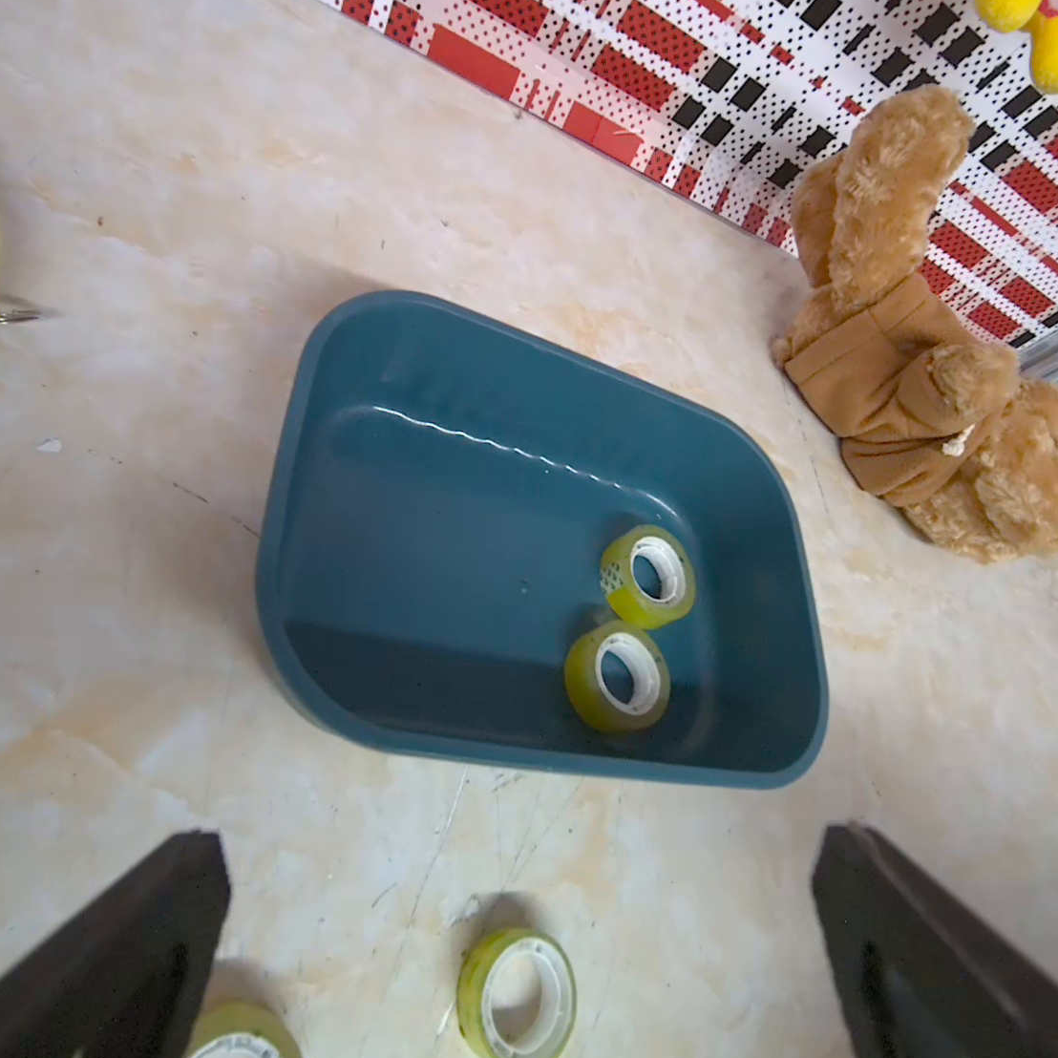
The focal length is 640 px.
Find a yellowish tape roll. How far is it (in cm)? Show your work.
Location: (512, 949)
Endpoints: (456, 1002), (575, 1002)
Size in the image = 575 - 456 = 119 px
Physical size ≈ 4.3 cm
Depth = focal length * physical size / size in the image = 640 * 4.3 / 119 = 23.1 cm
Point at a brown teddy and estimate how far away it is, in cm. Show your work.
Location: (951, 432)
Endpoints: (842, 151), (985, 560)
Size in the image = sqrt((985 - 842)^2 + (560 - 151)^2) = 433 px
Physical size ≈ 27.9 cm
Depth = focal length * physical size / size in the image = 640 * 27.9 / 433 = 41.2 cm
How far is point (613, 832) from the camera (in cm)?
28.3
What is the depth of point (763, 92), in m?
0.508
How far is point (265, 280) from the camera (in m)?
0.303
